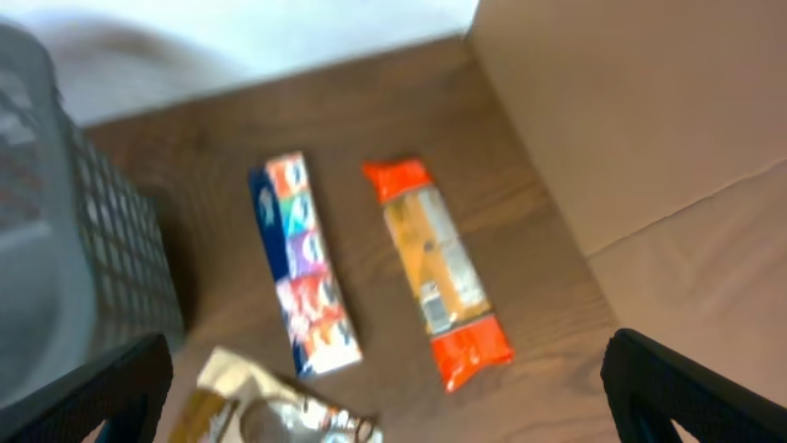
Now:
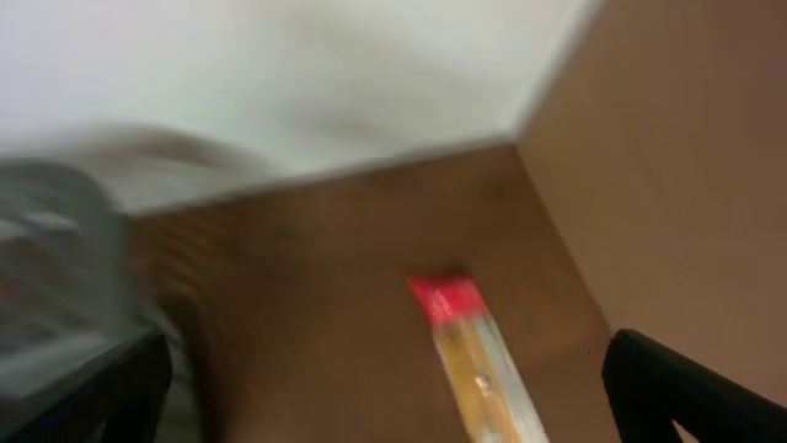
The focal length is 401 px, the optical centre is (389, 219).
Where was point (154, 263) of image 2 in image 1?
[130, 158]
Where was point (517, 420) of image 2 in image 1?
[455, 278]
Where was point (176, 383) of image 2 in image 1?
on the gripper
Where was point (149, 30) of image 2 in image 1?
out of view
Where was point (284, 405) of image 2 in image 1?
[251, 272]
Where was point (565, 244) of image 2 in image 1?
[517, 131]
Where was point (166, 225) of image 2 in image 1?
[139, 125]
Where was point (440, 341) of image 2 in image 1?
[389, 214]
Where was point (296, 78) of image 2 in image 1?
out of view
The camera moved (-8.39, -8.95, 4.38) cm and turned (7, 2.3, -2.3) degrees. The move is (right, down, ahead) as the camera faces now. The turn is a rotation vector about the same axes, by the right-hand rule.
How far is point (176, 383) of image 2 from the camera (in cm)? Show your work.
In image 1: it moves with the camera, so can't triangulate
Depth by eye ≈ 8.5 cm
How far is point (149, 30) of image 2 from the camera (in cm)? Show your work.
In image 1: out of view, so can't triangulate
Depth by eye ≈ 33.3 cm
